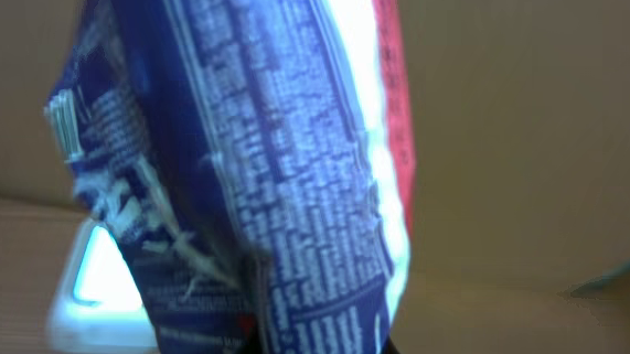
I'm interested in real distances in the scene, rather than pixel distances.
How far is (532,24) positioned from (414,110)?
125 millimetres

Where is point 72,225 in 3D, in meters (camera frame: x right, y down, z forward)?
(-0.303, 0.060, 0.445)

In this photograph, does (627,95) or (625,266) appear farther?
(625,266)

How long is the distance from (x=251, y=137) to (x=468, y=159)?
406mm

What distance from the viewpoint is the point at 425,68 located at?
335 mm

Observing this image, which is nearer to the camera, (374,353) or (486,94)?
(374,353)

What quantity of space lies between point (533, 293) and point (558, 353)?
0.317 feet

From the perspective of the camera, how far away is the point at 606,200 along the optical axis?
18.60 inches

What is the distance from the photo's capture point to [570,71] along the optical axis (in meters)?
0.33

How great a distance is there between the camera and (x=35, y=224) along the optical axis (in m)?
0.43

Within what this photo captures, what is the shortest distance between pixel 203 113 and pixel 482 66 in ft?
1.09

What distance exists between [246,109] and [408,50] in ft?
0.96

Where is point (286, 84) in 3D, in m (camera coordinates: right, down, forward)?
(-0.005, -0.017, 0.065)

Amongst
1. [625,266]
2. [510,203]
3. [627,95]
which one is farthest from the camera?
[625,266]

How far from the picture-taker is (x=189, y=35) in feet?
0.21

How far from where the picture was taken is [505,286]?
1.993 ft

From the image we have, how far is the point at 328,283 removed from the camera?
0.215 feet

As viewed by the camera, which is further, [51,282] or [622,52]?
[51,282]

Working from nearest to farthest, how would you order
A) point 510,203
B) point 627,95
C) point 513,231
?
point 627,95
point 510,203
point 513,231

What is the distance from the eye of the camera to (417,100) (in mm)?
361

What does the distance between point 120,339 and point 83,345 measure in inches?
1.71

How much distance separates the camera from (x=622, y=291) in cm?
63.8

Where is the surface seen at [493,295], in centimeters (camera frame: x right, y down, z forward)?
(29.4, 19.4, 58.6)
